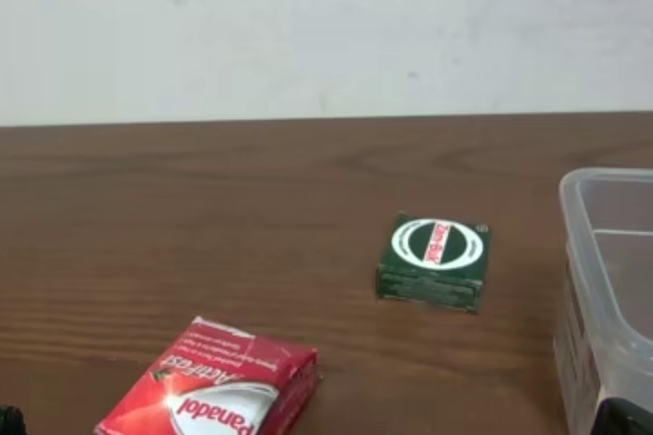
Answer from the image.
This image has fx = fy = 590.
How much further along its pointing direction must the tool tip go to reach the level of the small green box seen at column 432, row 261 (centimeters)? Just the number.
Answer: 23.8
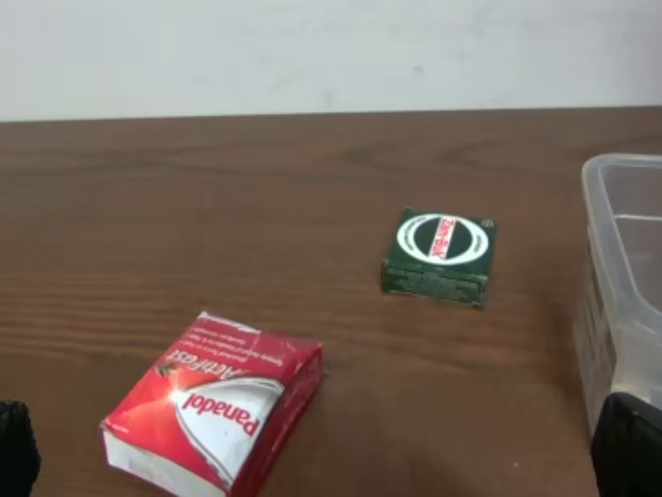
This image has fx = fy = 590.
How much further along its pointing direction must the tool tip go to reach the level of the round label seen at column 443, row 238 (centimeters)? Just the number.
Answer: 25.6
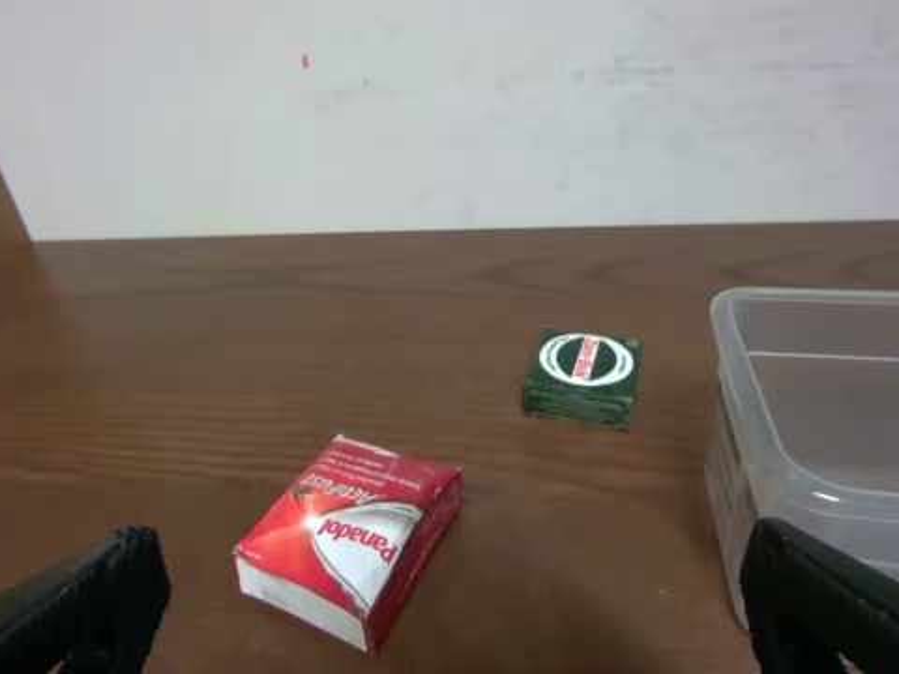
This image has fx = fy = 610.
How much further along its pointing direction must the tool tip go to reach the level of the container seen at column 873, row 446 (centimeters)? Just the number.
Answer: 19.3
